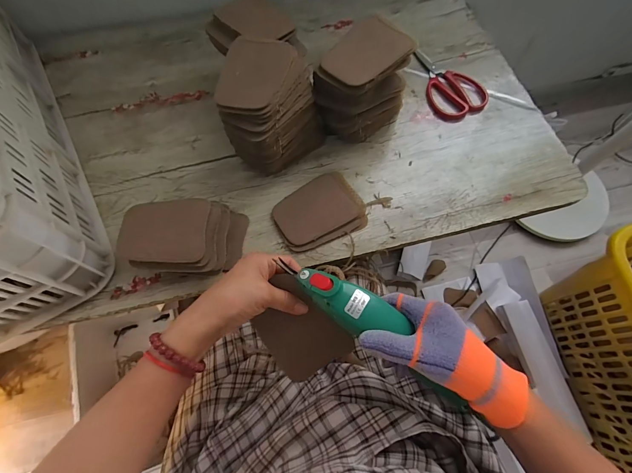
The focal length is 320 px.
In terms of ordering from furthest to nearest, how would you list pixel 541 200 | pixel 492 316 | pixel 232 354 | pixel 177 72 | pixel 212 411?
1. pixel 492 316
2. pixel 177 72
3. pixel 541 200
4. pixel 232 354
5. pixel 212 411

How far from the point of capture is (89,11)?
68.5cm

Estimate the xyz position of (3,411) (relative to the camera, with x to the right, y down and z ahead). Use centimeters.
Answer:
(-90.9, 50.8, 93.1)

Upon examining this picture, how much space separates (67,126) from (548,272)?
1320mm

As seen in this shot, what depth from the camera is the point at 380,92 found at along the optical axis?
476 mm

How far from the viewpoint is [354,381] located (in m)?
0.381

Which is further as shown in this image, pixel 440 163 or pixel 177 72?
pixel 177 72

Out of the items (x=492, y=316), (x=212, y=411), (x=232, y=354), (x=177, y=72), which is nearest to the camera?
(x=212, y=411)

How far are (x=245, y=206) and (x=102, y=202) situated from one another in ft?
0.743

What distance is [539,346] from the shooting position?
2.738ft

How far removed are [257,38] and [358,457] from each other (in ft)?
1.779

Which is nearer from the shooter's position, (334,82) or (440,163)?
(334,82)

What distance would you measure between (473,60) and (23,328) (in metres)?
0.872

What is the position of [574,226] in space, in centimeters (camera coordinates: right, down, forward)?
(84.2, -3.4, 104.5)

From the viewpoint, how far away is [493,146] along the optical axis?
541 mm

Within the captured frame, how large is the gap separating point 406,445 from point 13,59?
776 millimetres

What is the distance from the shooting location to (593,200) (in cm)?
107.9

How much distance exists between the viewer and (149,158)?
0.544 m

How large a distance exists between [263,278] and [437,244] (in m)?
0.861

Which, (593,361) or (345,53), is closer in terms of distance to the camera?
(345,53)

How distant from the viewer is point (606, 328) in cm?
69.2

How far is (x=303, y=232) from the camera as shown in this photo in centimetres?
47.1

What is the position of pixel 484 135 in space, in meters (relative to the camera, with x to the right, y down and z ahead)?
(0.291, -0.175, 0.553)
